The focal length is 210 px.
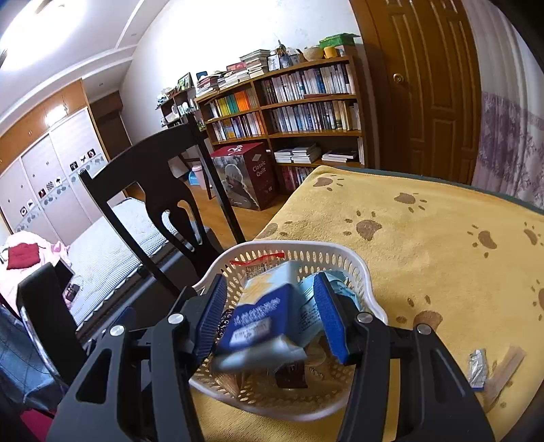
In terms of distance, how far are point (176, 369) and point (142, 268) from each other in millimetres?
1194

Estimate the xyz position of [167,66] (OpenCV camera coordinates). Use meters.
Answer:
(-1.463, -2.231, 2.058)

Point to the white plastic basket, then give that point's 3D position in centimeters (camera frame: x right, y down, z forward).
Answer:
(360,269), at (8.1, 4.1, 17.4)

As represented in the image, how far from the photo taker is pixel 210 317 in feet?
0.28

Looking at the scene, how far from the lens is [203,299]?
0.09 m

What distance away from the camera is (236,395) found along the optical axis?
4.73 inches

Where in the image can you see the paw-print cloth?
[442, 258]

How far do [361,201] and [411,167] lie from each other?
136.3 cm

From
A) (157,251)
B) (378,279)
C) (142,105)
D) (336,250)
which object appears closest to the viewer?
(336,250)

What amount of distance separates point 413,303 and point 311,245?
147mm

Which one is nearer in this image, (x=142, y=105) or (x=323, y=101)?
(x=323, y=101)

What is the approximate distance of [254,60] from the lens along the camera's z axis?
4.053 ft

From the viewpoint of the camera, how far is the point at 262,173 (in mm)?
1761

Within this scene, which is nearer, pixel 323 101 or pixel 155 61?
pixel 323 101

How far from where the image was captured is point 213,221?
1.97 m

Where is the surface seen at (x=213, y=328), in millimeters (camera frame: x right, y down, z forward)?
(-26, 47, 84)

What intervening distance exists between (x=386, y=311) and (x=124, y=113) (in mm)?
5933

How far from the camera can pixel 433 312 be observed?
172 millimetres

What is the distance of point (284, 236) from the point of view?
0.32 m
